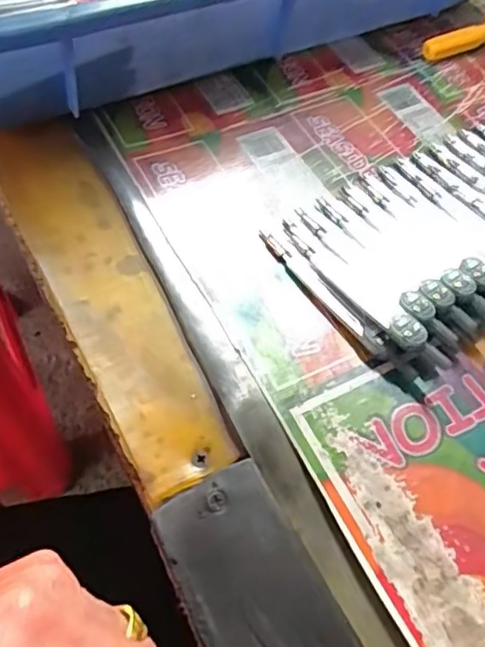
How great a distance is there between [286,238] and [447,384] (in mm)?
112

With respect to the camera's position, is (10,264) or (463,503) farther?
(10,264)

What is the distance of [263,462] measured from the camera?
10.86 inches

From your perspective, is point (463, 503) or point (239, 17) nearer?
point (463, 503)

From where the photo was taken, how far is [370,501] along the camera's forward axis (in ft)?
0.893

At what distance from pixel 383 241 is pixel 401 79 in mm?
161

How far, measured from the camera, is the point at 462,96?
1.386ft

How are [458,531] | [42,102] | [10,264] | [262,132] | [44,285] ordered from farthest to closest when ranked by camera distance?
[10,264] → [262,132] → [42,102] → [44,285] → [458,531]

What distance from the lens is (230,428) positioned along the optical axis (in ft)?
0.928

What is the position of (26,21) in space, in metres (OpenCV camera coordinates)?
(-0.106, -0.148, 0.281)

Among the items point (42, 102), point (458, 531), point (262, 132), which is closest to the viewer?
point (458, 531)

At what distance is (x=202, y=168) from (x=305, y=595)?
234mm

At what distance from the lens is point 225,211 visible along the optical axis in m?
0.343

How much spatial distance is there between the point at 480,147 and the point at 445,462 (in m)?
0.211

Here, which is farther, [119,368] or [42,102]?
[42,102]

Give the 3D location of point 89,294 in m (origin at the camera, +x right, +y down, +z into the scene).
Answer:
(-0.079, -0.015, 0.309)

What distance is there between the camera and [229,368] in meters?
0.292

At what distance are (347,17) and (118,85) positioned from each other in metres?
0.170

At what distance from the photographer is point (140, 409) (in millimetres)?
282

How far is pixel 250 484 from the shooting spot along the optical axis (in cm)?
26.3

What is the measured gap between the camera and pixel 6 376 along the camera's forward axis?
67.8 centimetres

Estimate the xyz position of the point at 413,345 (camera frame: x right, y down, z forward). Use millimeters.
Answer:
(81, 9, 295)

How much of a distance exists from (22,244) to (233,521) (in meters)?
0.184
